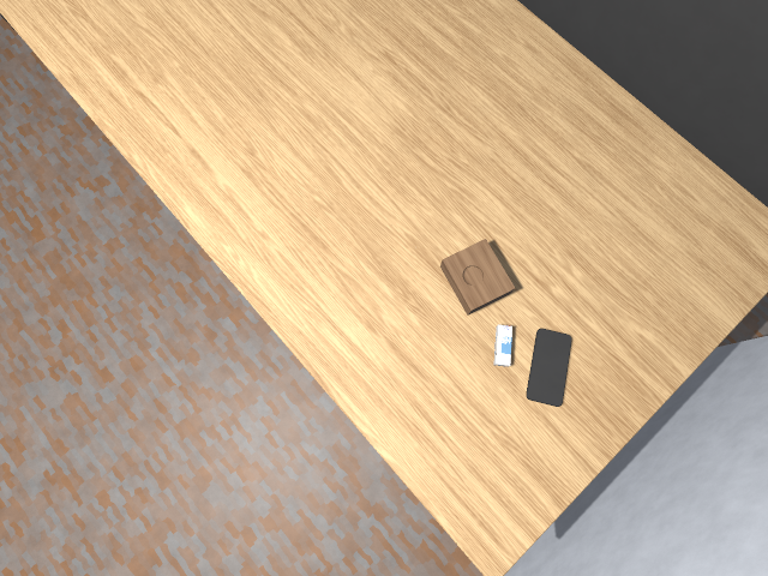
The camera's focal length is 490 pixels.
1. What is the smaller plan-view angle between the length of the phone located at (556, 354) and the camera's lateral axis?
76 deg
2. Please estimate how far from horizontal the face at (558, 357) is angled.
0 deg
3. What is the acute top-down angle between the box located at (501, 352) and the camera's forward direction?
8 deg
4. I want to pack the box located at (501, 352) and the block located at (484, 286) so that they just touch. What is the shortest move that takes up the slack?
5 centimeters
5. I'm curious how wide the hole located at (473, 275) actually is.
4 centimeters
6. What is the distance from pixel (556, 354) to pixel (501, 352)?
12 centimeters
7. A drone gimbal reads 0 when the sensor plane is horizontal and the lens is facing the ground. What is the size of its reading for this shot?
15 deg
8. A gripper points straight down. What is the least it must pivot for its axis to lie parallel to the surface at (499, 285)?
90 deg
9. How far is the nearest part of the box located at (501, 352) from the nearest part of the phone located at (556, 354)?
5 centimeters
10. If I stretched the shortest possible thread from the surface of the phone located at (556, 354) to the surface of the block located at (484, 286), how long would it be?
9 centimeters
